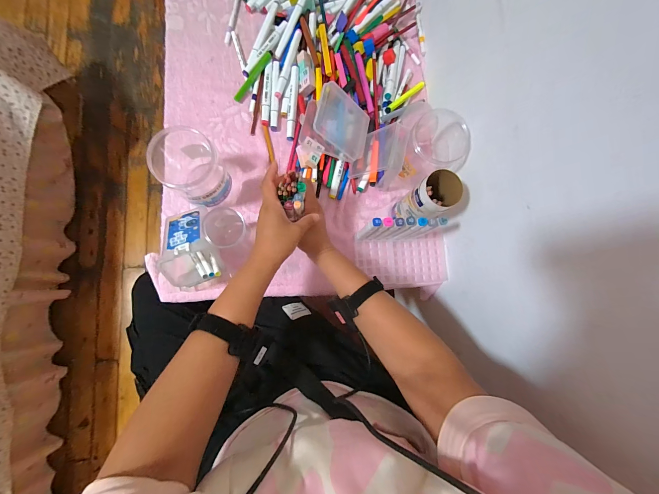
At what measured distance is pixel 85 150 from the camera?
1.154 meters

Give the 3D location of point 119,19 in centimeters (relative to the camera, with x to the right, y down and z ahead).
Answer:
(-89.9, -97.3, 122.1)

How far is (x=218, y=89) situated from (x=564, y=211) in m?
0.661

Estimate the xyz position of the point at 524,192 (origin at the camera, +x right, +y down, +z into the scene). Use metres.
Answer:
(0.263, -0.073, 0.385)

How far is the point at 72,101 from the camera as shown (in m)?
1.112

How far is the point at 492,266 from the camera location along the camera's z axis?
1.468 ft

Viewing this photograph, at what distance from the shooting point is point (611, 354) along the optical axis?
0.290 metres

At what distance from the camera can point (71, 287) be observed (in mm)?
1013

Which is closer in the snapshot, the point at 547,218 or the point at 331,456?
the point at 331,456

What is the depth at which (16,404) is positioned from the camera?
2.631 ft

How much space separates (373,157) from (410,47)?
0.311 m

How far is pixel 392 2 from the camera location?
0.646 meters

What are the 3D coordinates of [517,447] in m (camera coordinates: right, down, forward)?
(0.149, 0.159, 0.227)

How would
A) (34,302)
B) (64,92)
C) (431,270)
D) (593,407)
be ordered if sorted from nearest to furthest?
(593,407), (431,270), (34,302), (64,92)

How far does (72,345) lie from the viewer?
999 millimetres

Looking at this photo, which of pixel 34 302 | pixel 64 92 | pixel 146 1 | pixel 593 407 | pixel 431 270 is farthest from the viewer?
pixel 146 1

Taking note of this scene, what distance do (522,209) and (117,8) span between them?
177.4 cm

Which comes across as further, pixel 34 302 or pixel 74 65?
pixel 74 65

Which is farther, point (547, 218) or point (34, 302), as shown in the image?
point (34, 302)

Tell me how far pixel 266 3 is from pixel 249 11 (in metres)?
0.043

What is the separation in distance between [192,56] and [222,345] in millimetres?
638

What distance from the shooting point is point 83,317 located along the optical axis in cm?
102.2

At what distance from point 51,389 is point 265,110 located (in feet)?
3.513
